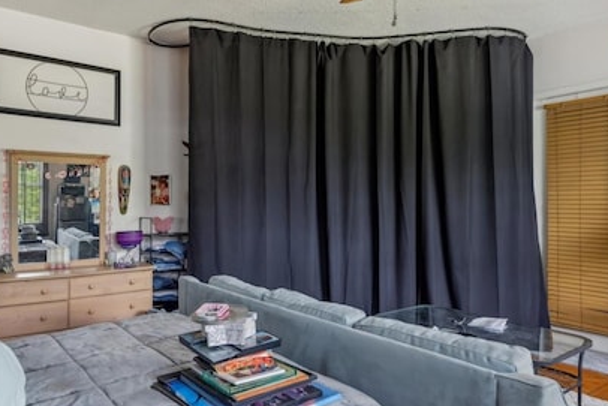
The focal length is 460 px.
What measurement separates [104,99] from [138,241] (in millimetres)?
1202

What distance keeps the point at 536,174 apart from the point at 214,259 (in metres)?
2.97

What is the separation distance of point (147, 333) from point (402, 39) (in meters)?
3.35

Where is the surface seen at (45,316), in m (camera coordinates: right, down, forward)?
(-1.76, 0.77, 2.89)

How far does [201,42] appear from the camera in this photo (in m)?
3.45

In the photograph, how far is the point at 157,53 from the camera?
12.6 feet

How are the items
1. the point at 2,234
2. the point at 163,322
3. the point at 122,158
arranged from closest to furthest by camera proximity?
1. the point at 163,322
2. the point at 2,234
3. the point at 122,158

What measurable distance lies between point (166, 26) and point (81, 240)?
1.81 meters

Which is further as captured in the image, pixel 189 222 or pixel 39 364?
pixel 189 222

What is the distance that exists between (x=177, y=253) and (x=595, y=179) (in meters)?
3.44

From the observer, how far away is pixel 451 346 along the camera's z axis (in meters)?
1.59

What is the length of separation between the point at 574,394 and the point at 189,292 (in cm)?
253

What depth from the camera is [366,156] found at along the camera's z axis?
410cm

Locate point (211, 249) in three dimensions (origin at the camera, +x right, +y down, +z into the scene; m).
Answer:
(-0.72, 0.36, 3.43)

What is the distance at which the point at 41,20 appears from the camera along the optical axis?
3229 mm

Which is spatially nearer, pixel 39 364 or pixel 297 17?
pixel 39 364

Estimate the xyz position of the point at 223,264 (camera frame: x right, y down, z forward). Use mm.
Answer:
(-635, 476, 3491)

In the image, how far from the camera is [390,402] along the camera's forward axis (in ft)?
5.44

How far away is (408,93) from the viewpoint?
4114mm

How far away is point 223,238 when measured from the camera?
11.5 ft

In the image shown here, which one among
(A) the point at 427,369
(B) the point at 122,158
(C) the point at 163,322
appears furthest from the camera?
(B) the point at 122,158

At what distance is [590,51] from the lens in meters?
4.04

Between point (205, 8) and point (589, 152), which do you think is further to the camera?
point (589, 152)
